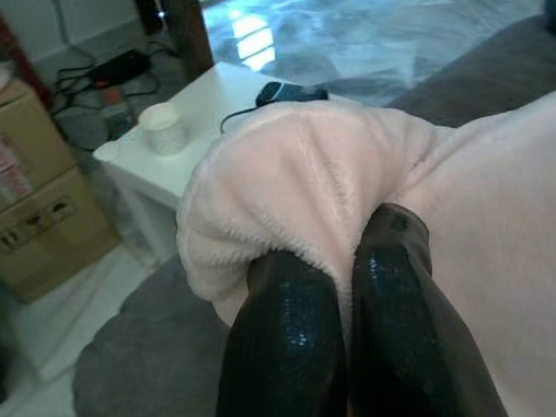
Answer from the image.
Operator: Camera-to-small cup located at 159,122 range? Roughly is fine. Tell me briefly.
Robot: 703 millimetres, roughly.
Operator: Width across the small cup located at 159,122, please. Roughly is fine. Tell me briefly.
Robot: 63 millimetres or so.
